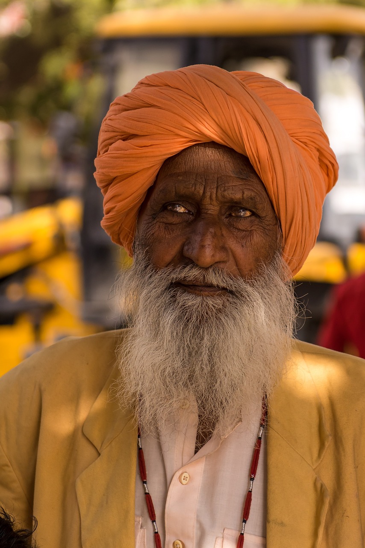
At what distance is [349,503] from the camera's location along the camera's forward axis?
181 cm

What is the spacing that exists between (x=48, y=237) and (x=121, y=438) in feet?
19.2

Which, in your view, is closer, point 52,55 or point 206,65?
point 206,65

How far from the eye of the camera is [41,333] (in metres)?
6.77

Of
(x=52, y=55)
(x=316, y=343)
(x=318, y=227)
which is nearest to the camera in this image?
(x=318, y=227)

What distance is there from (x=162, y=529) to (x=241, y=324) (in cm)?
66

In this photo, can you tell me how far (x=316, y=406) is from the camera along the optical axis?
6.61 feet

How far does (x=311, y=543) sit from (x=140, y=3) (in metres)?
12.6

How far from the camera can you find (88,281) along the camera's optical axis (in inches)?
256

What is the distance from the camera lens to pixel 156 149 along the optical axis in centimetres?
208

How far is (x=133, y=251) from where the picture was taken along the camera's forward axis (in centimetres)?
237

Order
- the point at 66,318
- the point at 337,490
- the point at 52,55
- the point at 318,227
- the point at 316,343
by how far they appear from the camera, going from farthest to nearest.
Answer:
the point at 52,55 → the point at 66,318 → the point at 316,343 → the point at 318,227 → the point at 337,490

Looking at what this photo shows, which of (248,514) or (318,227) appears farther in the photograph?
(318,227)

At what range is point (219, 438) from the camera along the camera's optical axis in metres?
2.00

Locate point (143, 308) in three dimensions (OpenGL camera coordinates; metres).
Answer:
(-0.13, -0.12, -2.18)

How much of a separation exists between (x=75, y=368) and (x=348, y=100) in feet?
14.4

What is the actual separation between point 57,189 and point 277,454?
27.5 feet

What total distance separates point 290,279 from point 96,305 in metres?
4.39

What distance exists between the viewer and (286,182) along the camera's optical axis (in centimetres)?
207

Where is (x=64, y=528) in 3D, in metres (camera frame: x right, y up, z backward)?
(-0.36, -0.78, -2.00)

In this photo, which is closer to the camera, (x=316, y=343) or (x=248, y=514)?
(x=248, y=514)

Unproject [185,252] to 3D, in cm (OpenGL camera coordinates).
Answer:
(1, 7, -203)

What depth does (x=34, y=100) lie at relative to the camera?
16.6 m
